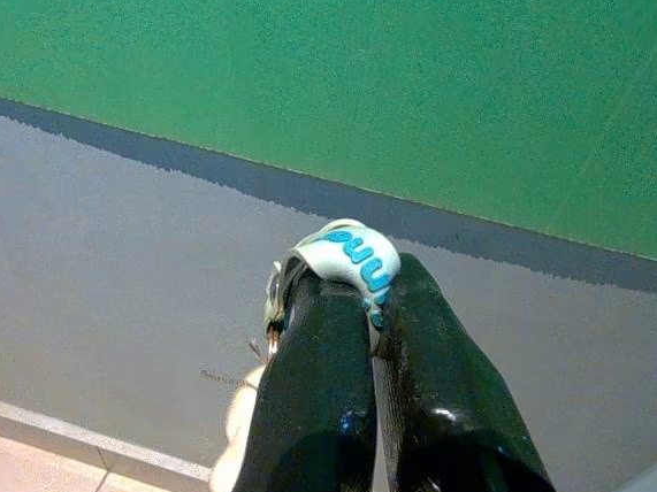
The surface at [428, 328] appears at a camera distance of 2.7 inches.
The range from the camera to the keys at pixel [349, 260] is 3.2 inches.
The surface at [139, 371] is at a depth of 20.6 inches.
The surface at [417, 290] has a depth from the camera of 3.1 inches.
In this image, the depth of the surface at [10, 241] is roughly 16.6 inches.
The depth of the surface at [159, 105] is 10.6 inches.
